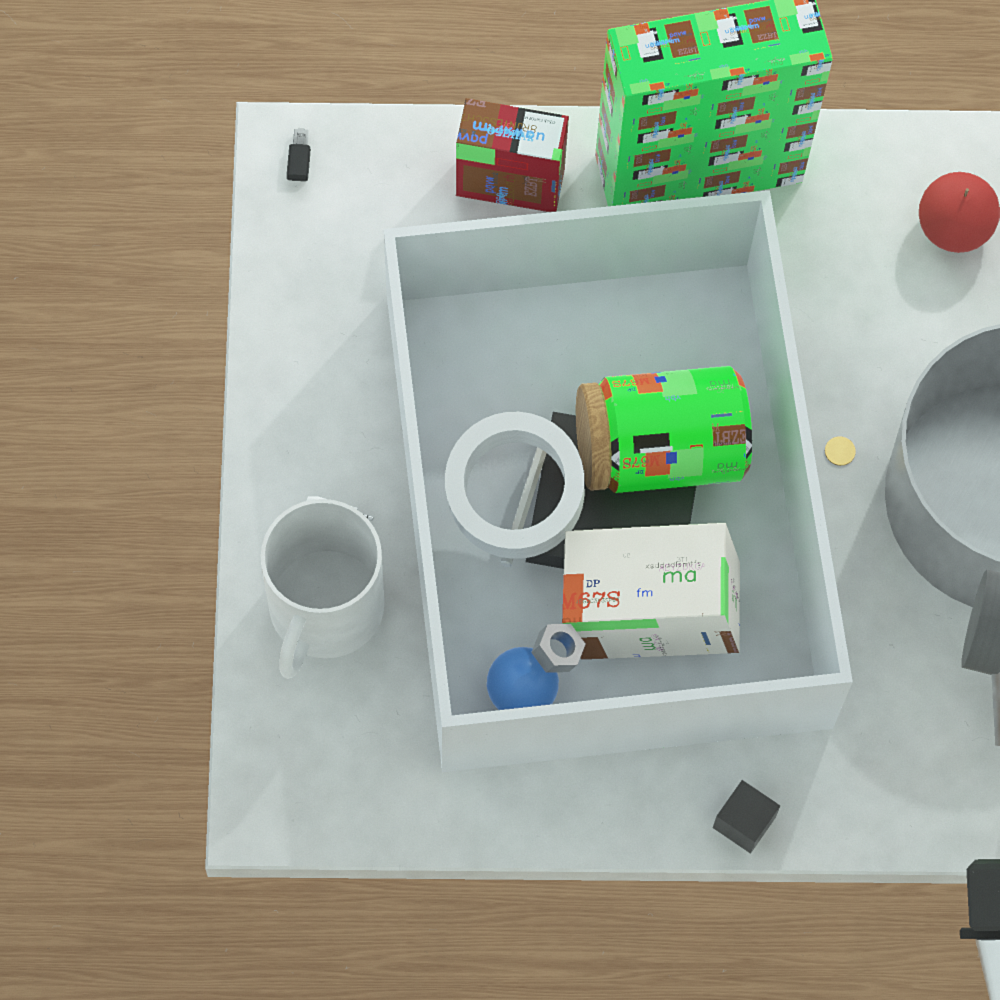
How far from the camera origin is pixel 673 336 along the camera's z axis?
2401mm

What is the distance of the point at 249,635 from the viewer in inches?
90.89

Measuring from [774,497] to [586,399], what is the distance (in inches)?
7.55

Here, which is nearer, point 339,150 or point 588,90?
point 339,150

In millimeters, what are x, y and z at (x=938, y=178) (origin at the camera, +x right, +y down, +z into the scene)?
(352, -258, 2409)

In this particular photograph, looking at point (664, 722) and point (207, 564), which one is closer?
point (664, 722)

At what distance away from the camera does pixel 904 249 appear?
2.435 m

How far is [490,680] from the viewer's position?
2255 millimetres

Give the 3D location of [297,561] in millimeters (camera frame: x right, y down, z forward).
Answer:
(-157, 48, 2326)

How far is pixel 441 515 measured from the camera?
2343mm

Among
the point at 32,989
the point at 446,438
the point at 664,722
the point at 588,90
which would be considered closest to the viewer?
the point at 664,722

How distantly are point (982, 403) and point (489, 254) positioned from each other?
0.410 meters

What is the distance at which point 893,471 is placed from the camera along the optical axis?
2.303 metres

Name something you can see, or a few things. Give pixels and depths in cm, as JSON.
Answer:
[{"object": "pencil", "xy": [527, 496], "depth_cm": 231.0}, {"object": "box", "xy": [711, 102], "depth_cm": 228.6}]

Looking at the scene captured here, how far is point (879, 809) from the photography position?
226.8 centimetres

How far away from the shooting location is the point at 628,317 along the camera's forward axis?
2406 millimetres

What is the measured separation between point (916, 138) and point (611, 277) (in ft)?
0.937

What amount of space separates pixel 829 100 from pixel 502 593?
4.358 ft
